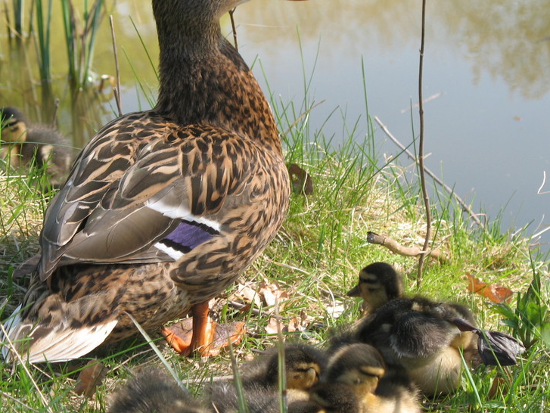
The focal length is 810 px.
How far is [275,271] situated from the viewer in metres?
3.53

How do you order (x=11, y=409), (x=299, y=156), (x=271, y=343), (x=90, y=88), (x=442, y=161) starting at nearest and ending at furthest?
(x=11, y=409) < (x=271, y=343) < (x=299, y=156) < (x=442, y=161) < (x=90, y=88)

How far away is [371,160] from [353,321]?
3.57 feet

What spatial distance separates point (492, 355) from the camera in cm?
254

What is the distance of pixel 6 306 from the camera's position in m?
3.05

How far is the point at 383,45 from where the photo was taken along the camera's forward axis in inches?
242

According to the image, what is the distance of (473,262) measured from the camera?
384cm

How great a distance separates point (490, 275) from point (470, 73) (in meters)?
2.40

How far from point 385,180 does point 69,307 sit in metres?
2.25

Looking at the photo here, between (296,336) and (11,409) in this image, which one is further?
(296,336)

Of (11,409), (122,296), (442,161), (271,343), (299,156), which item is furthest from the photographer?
(442,161)

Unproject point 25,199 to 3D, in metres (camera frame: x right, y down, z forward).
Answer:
(-1.15, -0.03, 3.66)

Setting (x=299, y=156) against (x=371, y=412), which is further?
(x=299, y=156)

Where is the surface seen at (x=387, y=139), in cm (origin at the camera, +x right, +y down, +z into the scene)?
(70, -42, 508)

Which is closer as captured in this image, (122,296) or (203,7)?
(122,296)

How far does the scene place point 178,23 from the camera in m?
3.33

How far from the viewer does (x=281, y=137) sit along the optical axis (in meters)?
4.07

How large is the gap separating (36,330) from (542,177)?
3.19 metres

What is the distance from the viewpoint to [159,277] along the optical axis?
8.82 ft

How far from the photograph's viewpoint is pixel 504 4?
6.57 metres

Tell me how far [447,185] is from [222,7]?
193 centimetres

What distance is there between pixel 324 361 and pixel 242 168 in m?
0.83

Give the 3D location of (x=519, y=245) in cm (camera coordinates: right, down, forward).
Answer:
(119, 19, 400)
